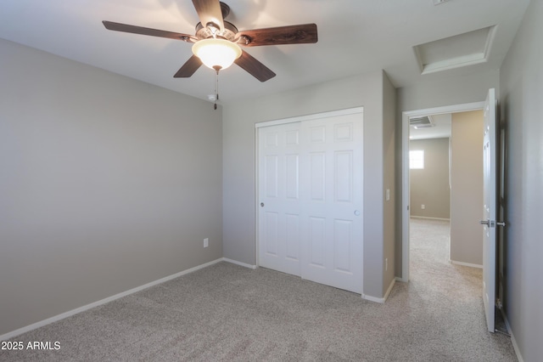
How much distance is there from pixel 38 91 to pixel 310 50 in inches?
96.1

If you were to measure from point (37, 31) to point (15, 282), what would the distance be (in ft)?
6.70

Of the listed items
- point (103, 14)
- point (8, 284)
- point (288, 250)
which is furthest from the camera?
point (288, 250)

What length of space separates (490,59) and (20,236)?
14.8 feet

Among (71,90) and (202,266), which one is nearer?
(71,90)

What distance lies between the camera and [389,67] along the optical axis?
2.68 meters

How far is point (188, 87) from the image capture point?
3.28m

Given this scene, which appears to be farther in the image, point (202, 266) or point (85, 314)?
point (202, 266)

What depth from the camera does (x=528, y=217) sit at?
1752mm

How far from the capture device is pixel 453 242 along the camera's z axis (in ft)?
13.1

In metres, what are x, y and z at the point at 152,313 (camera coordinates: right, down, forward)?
(-1.16, 1.29, 2.56)

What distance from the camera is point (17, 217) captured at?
2221 millimetres

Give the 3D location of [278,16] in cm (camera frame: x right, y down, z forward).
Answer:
(5, -115, 184)

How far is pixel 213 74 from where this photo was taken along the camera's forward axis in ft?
9.43

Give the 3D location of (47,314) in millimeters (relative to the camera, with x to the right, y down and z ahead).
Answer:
(-2026, 1207, 2375)

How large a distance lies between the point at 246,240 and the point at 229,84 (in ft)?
7.15

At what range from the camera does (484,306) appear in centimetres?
253

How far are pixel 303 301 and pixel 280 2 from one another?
2675 mm

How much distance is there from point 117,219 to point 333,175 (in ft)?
8.09

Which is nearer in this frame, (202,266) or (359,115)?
(359,115)

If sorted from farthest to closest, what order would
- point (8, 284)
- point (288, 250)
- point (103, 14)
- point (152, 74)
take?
point (288, 250) > point (152, 74) > point (8, 284) > point (103, 14)

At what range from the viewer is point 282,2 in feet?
5.56

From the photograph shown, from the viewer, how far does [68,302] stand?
2.51m
